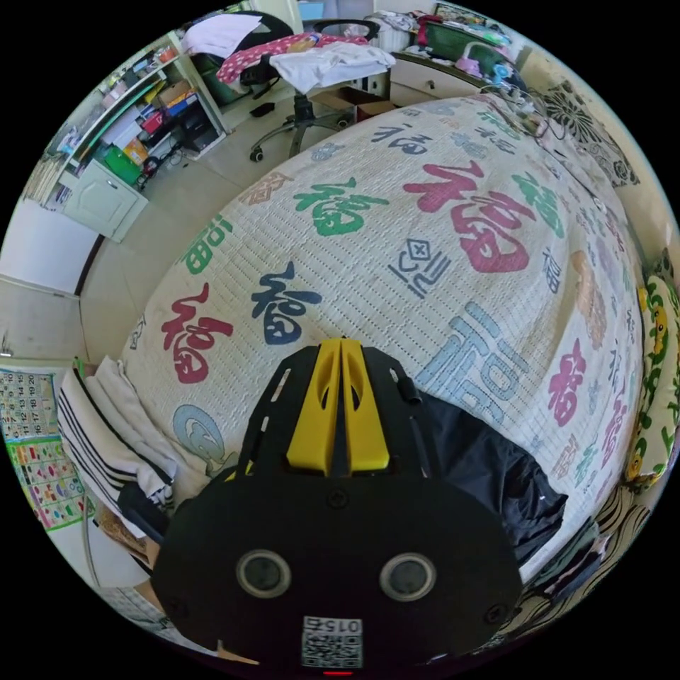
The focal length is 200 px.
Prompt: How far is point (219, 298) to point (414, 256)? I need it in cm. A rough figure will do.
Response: 23 cm.

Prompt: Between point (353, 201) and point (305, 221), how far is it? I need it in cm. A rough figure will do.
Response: 7 cm.

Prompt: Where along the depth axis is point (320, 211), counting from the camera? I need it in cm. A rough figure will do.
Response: 21 cm.

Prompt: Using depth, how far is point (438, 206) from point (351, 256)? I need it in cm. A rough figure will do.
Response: 14 cm.

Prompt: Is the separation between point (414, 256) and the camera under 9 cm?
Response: No.

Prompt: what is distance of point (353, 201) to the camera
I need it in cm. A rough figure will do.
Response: 21 cm.

